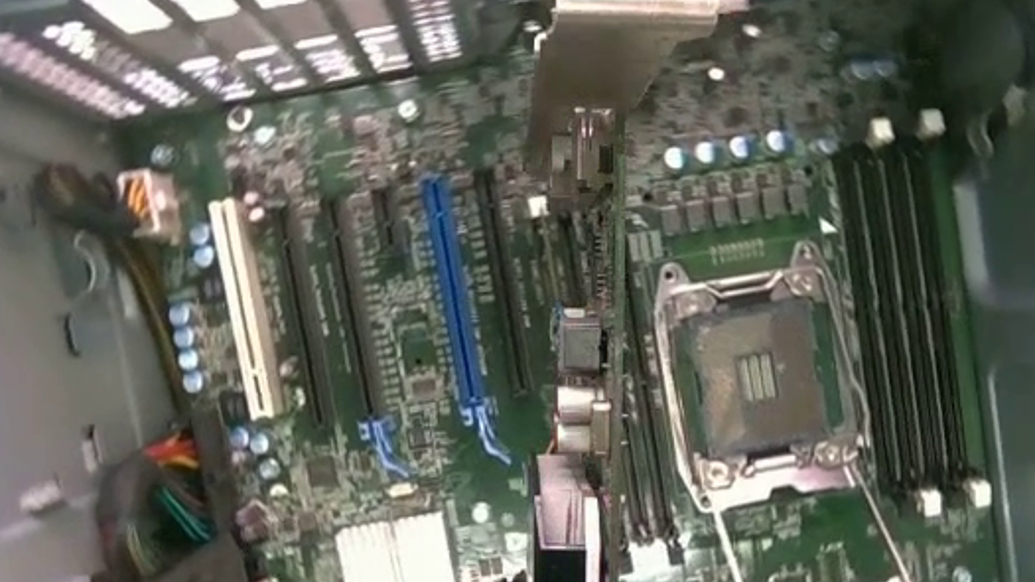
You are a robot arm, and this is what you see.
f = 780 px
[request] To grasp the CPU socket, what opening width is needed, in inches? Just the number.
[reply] 3.0
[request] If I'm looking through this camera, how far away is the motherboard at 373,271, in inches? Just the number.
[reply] 12.3
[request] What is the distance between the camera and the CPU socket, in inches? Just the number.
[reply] 12.5
